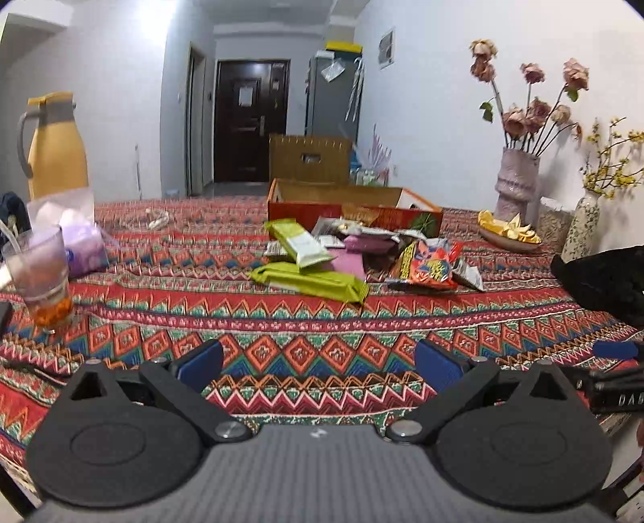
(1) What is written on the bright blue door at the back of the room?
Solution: The door is dark brown, not bright blue.
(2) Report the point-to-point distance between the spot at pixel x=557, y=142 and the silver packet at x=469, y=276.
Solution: 26.1 inches
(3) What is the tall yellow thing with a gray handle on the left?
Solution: A jug
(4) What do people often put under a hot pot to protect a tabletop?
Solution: A trivet
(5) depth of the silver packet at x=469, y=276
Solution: 16.1 inches
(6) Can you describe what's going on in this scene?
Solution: A table covered with a colorful patterned cloth holds an open box with snack packets piled in front of it. A yellow jug and a clear cup are on the left, and vases of flowers stand on the right. Behind the table is a white-walled room with a dark door, and a black gripper shows at the bottom.
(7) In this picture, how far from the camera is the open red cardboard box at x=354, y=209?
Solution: 19.3 inches
